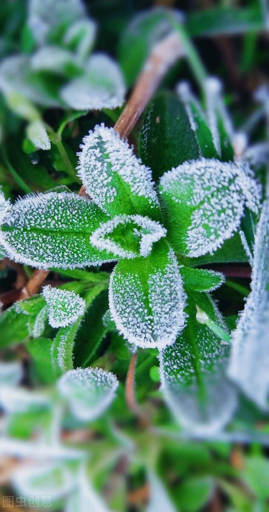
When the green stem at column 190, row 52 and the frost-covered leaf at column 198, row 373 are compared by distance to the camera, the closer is the green stem.
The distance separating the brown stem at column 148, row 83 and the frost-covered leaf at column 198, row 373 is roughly 51 mm.
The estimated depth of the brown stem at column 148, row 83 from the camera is 117 mm.
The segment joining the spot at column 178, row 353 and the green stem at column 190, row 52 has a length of 55 mm.
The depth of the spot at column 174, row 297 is 134 mm.
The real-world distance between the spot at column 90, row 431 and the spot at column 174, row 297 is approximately 32 mm.
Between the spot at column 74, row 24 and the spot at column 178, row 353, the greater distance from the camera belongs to the spot at column 178, row 353.
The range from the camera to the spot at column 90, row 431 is 112 mm.
